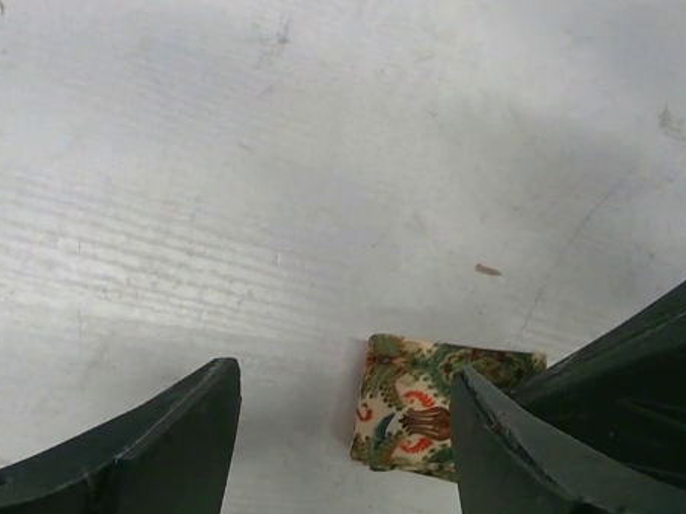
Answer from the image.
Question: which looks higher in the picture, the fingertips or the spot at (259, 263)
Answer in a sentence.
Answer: The spot at (259, 263) is higher in the picture.

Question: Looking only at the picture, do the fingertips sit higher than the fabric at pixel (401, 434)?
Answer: Yes.

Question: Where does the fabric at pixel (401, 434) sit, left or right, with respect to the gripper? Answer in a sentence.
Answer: Aligning the TCP with the fabric at pixel (401, 434) requires a shift to the right.

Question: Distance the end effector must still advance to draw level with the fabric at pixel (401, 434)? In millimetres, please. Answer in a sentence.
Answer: In the gripper's forward direction, the gap from the tips to the fabric at pixel (401, 434) measures 14 millimetres.

